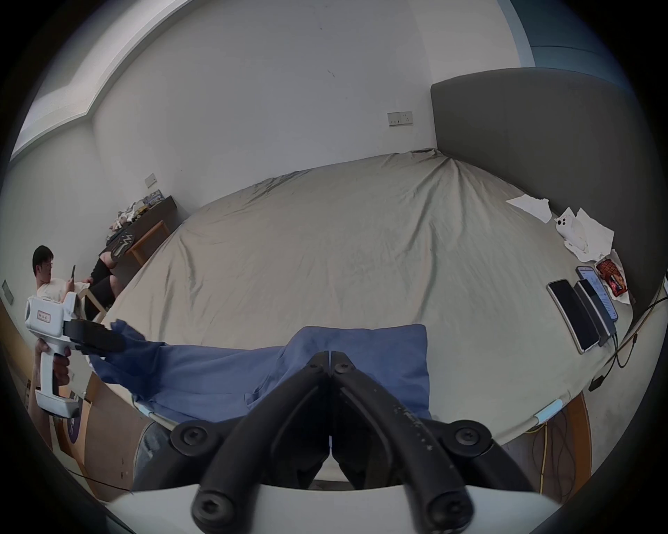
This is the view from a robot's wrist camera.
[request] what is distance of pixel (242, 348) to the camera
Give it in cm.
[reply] about 30.4 centimeters
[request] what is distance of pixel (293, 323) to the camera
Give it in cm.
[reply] about 32.6 centimeters
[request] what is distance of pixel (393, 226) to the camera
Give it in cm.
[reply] about 48.3 centimeters
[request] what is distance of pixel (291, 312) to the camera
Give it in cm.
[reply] about 34.6 centimeters
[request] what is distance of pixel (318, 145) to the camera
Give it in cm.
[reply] about 120.4 centimeters
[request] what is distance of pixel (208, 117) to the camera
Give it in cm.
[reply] about 98.2 centimeters
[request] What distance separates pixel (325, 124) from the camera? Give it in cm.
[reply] about 110.8 centimeters
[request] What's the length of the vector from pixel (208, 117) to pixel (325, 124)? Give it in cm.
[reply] about 89.1 centimeters
